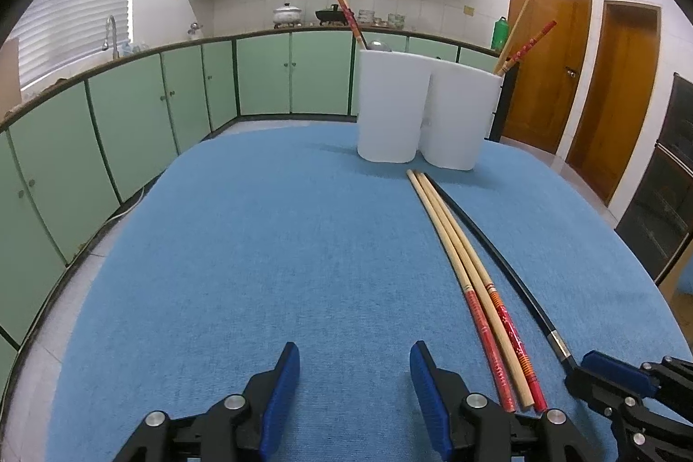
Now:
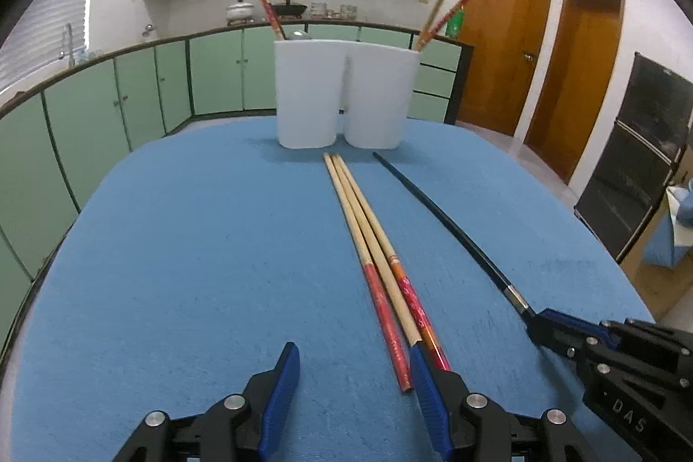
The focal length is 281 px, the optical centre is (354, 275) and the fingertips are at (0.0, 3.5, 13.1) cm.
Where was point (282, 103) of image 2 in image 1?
[363, 115]
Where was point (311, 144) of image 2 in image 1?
[391, 158]
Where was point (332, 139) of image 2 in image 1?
[412, 155]
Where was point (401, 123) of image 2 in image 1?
[478, 145]
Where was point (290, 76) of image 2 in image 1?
[378, 88]
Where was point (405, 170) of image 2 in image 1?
[483, 194]
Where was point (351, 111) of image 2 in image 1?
[432, 129]
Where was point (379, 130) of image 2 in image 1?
[458, 150]
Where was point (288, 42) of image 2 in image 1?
[371, 53]
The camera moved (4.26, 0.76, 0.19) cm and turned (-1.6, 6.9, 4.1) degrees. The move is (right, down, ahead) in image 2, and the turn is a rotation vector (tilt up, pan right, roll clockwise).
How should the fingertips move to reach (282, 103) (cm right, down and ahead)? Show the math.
Same point in image 1: (363, 115)
Lens distortion: too large to triangulate
Depth ≈ 24.0 cm
Right of the camera ≈ -7.3 cm
Down from the camera ≈ -17.5 cm
Offset = (right, down, depth) - fingertips = (-7.3, -17.5, 24.0) - (0.0, 3.5, 13.1) = (-7.3, -21.0, 10.9) cm
Is that point where the fingertips would close? no
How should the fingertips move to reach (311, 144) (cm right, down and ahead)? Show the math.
Same point in image 1: (391, 158)
Lens distortion: too large to triangulate
Depth ≈ 27.8 cm
Right of the camera ≈ -4.6 cm
Down from the camera ≈ -14.2 cm
Offset = (right, down, depth) - fingertips = (-4.6, -14.2, 27.8) - (0.0, 3.5, 13.1) = (-4.6, -17.7, 14.7) cm
Is that point where the fingertips would close? no
